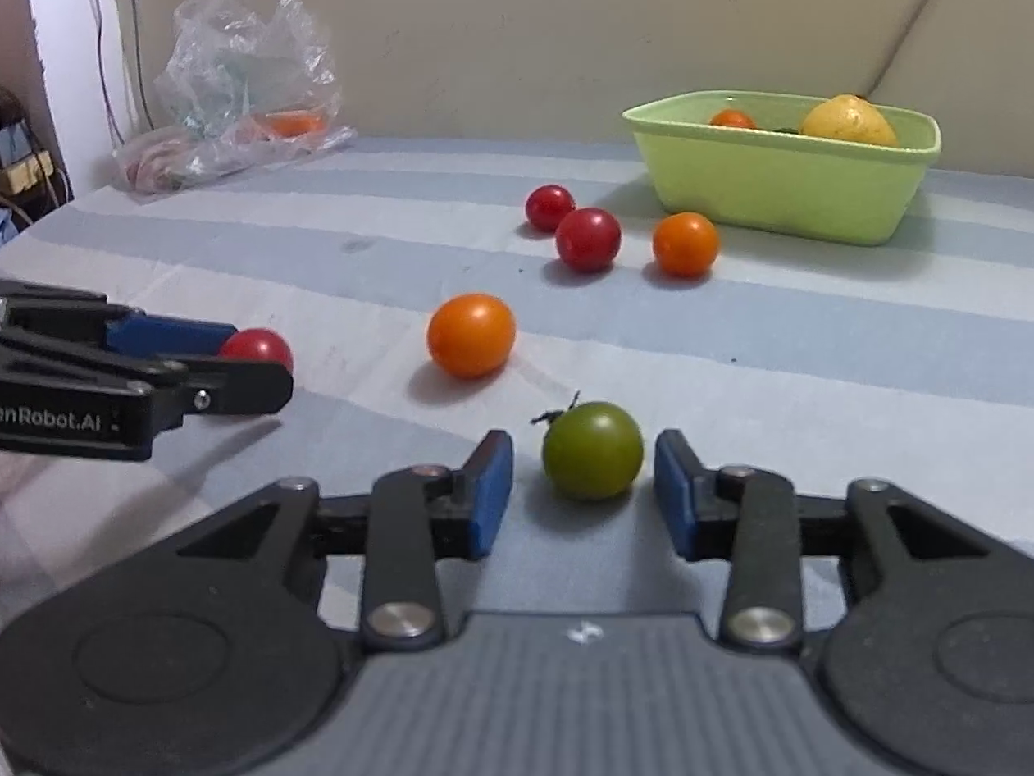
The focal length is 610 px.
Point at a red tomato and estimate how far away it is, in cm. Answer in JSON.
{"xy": [587, 242], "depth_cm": 27.5}
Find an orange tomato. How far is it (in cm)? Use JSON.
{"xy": [473, 330], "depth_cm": 20.8}
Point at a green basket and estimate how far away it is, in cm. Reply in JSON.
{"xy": [783, 182], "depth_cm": 29.3}
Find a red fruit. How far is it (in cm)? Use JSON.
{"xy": [264, 345], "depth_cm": 20.2}
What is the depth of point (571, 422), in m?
0.15
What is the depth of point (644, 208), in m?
0.36
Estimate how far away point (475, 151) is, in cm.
52.6
